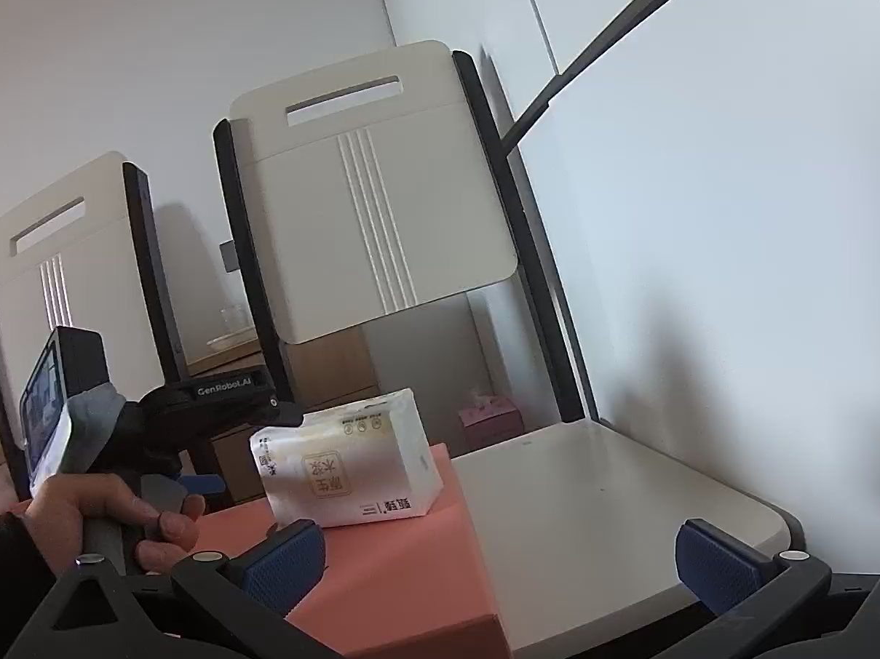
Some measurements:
Determine the physical width of the box seen at (x=358, y=462). Roughly is fine.
9 cm
distance from camera to the box seen at (x=358, y=462)? Roughly is fine.
37 cm
